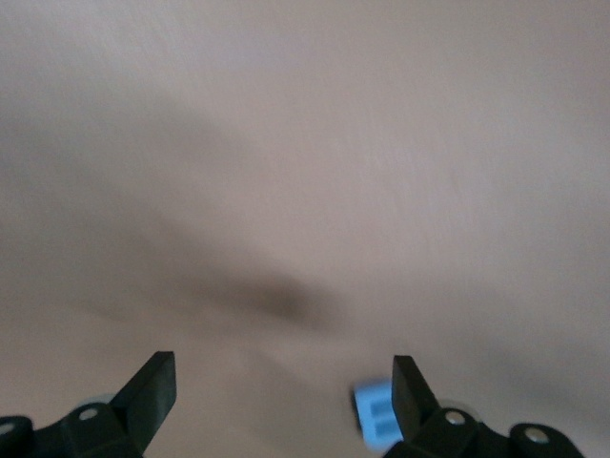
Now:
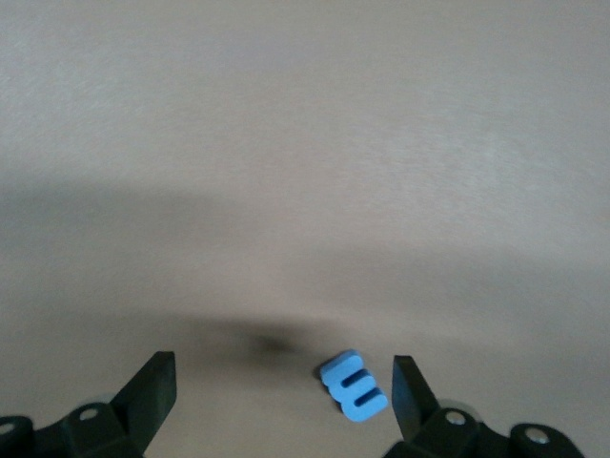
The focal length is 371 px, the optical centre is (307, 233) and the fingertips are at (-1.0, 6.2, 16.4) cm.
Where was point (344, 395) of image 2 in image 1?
[370, 424]
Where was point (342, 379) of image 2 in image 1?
[374, 409]
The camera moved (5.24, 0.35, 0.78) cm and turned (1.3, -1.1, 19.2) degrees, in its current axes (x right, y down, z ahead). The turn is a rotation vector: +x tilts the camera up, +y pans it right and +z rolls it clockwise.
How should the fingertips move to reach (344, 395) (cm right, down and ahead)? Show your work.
Match in image 1: (370, 424)
Lens distortion: small
With the camera's turn undone = (370, 424) rotated by (-1.3, 1.1, -19.2) degrees = (440, 402)
Disparity in x = 440 − 344 = 96 px
Pixels from centre = 440 − 307 = 133 px
Depth = (focal length × move right − pixels from centre × move ahead) / disparity = (371 × 5.24 − 133 × 0.78) / 96 = (1944.04 − 103.74) / 96 = 1840.3 / 96 = 19.2 cm
Right of the camera = (x − centre x) × depth / focal length = (344 − 307) × 19.2 / 371 = 1.9 cm
Down from the camera = (y − centre y) × depth / focal length = (395 − 233) × 19.2 / 371 = 8.4 cm
Offset = (right, down, depth) − fingertips = (1.9, 8.4, 19.2) − (-1.0, 6.2, 16.4) = (2.9, 2.2, 2.8) cm
Would the fingertips close on that exact spot? no
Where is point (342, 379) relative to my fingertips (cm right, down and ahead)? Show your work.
Match in image 1: (374, 409)
Lens distortion: small
With the camera's turn undone = (374, 409) rotated by (-1.3, 1.1, -19.2) degrees = (438, 387)
Disparity in x = 438 − 342 = 96 px
Pixels from centre = 438 − 307 = 131 px
Depth = (focal length × move right − pixels from centre × move ahead) / disparity = (371 × 5.24 − 131 × 0.78) / 96 = (1944.04 − 102.18) / 96 = 1841.86 / 96 = 19.2 cm
Right of the camera = (x − centre x) × depth / focal length = (342 − 307) × 19.2 / 371 = 1.8 cm
Down from the camera = (y − centre y) × depth / focal length = (379 − 233) × 19.2 / 371 = 7.6 cm
Offset = (right, down, depth) − fingertips = (1.8, 7.6, 19.2) − (-1.0, 6.2, 16.4) = (2.8, 1.4, 2.8) cm
Would the fingertips close on that exact spot? no
